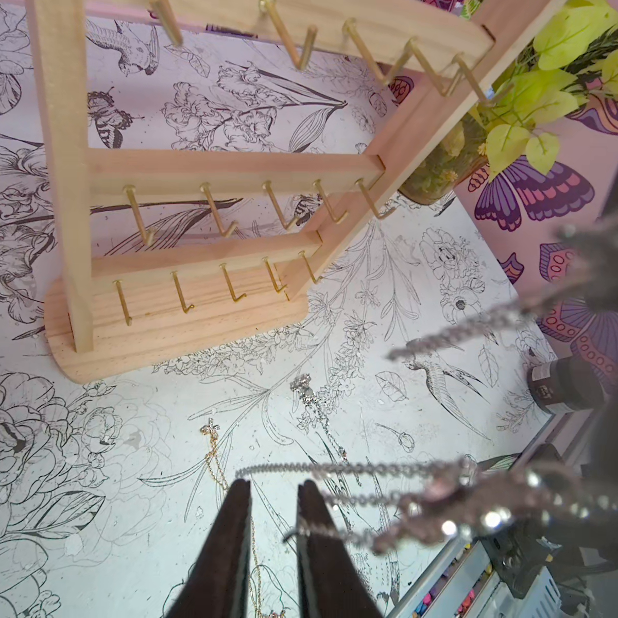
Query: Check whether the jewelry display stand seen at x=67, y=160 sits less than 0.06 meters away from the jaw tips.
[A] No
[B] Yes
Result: A
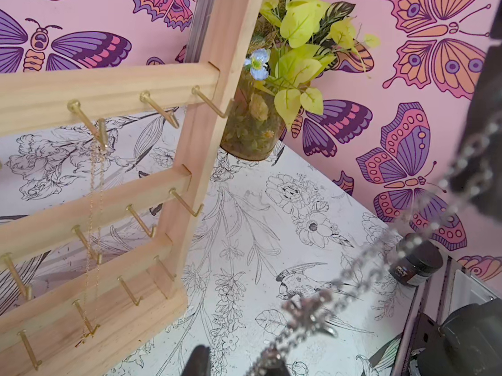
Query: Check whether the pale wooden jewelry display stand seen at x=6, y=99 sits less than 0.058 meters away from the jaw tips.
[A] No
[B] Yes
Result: A
